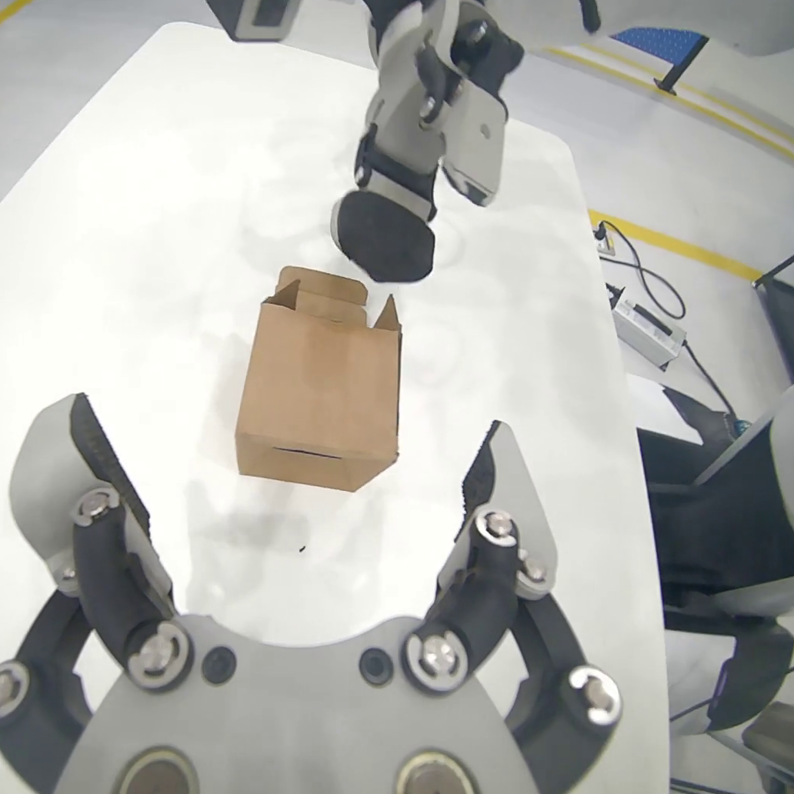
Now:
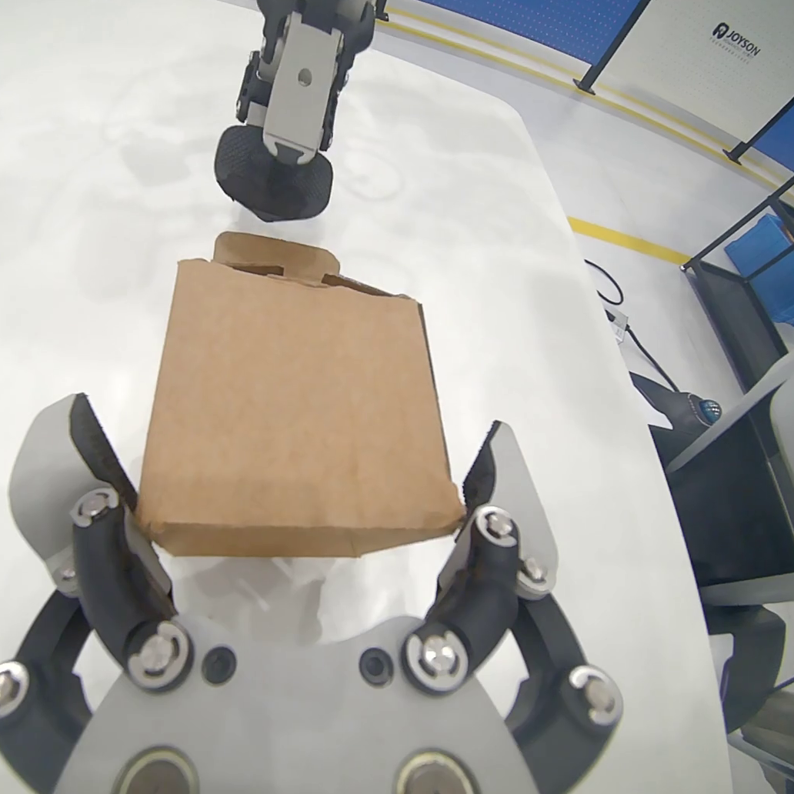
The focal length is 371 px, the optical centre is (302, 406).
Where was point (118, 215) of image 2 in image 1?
[248, 256]
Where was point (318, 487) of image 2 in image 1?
[386, 434]
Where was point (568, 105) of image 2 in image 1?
[647, 107]
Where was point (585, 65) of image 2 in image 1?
[668, 64]
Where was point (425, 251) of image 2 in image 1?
[467, 285]
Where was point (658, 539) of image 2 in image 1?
[627, 516]
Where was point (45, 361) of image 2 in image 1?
[211, 357]
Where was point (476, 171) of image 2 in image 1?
[521, 212]
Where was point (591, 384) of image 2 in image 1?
[591, 396]
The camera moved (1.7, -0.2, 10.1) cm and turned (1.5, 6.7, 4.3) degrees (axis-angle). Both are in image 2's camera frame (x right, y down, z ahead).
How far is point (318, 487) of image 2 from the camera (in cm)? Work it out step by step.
Same point in image 1: (386, 434)
Lens distortion: small
With the camera's turn undone = (386, 434) rotated by (-1.5, -6.7, -4.3) degrees = (344, 438)
Disparity in y = 438 − 487 = -49 px
Pixels from centre = 438 − 406 = 32 px
Depth = (focal length × move down − pixels from centre × move ahead) ÷ disparity = (371 × (-0.2) − 32 × 10.1) ÷ (-49) = (-74.2 − 323.2) ÷ (-49) = -397.4 ÷ (-49) = 8.1 cm
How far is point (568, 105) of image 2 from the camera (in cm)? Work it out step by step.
Same point in image 1: (647, 107)
Lens distortion: too large to triangulate
Depth ≈ 211.2 cm
